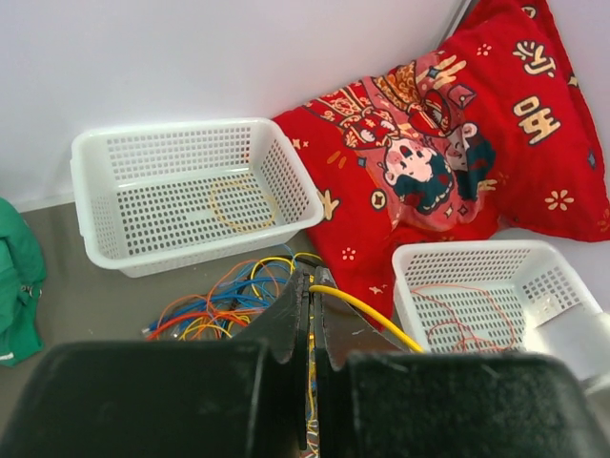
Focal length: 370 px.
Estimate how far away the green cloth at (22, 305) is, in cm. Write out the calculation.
Actual size ~ 18.3 cm
Endpoints: (22, 219), (22, 359)
Size in pixels = 359 - 219 = 140 px
Depth = focal length * actual size / size in pixels = 370 * 18.3 / 140 = 48.4 cm
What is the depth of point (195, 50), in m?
0.57
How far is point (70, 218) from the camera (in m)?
0.61
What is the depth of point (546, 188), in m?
0.65
